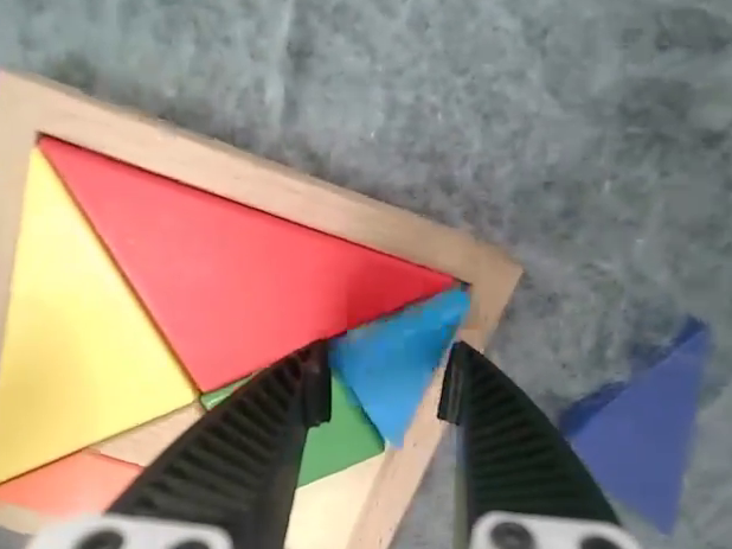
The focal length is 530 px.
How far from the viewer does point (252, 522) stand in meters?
0.078

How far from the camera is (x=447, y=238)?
0.123m

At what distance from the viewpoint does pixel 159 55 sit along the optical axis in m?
0.121

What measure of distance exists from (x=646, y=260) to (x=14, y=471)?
17.5 centimetres

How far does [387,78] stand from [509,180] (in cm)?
3.7

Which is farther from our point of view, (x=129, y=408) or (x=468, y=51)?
(x=129, y=408)

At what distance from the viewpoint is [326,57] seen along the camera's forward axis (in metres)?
0.120

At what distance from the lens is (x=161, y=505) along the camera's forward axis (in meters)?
0.079

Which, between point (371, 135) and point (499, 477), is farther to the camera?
point (371, 135)

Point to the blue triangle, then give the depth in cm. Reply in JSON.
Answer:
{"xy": [396, 350], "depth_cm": 12.7}

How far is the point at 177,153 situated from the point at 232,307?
1.48 inches

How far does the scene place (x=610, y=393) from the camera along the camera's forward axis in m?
0.137

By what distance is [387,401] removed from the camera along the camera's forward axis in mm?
133

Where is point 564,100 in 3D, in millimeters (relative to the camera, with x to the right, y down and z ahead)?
(45, -39, 120)

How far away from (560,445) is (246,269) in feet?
0.254

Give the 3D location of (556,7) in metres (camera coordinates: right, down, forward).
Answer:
(0.041, -0.057, 0.115)

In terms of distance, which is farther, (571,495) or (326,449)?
(326,449)

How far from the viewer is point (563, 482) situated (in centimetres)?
8.5

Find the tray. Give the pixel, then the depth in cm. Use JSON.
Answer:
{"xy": [225, 179], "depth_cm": 12.1}
